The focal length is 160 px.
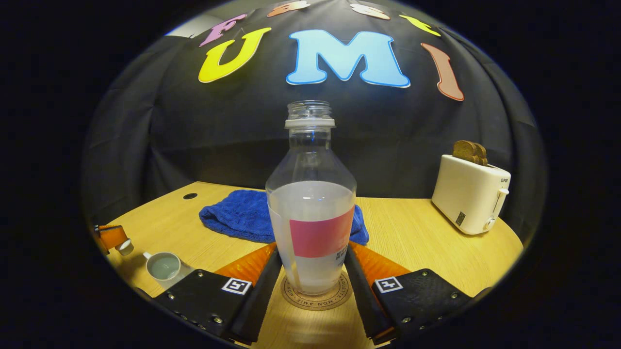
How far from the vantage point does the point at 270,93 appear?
1.201 ft

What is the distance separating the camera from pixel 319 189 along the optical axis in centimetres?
7.9

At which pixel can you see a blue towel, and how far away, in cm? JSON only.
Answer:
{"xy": [237, 215], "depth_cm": 27.5}

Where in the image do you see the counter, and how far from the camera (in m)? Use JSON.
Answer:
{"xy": [417, 243], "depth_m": 0.202}

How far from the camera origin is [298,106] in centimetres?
8.0

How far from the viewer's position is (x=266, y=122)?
39.9 centimetres

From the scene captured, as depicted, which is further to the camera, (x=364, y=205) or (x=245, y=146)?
(x=245, y=146)

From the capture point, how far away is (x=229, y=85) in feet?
1.231

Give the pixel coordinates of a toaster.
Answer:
[470,193]

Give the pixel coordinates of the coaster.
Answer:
(316, 299)

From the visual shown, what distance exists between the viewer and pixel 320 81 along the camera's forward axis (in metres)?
0.334

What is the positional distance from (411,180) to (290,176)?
41.3 cm

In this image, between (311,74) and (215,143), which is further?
(215,143)

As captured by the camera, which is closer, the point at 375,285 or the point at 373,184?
the point at 375,285

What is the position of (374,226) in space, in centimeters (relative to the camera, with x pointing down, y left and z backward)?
(10.7, -12.5, -27.9)

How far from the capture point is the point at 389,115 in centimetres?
33.4

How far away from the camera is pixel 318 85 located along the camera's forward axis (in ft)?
1.109

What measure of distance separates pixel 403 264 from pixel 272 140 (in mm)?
436

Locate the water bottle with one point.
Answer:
(310, 203)

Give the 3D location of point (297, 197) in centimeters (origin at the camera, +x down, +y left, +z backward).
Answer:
(1.0, 0.7, -7.8)

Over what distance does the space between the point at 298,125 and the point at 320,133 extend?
0.044ft

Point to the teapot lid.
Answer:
[125,247]

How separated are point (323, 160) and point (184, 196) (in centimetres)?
57.2
